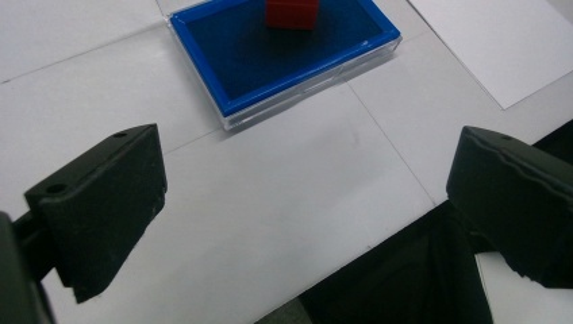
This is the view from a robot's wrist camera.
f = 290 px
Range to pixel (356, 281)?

Pixel (356, 281) sits about 15.8 cm away.

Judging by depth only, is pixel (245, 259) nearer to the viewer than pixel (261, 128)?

Yep

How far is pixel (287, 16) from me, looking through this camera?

Maybe 18.7 cm.

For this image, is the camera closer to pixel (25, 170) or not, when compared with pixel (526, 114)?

Yep

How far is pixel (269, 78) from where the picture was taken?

Roughly 18.0 cm from the viewpoint.

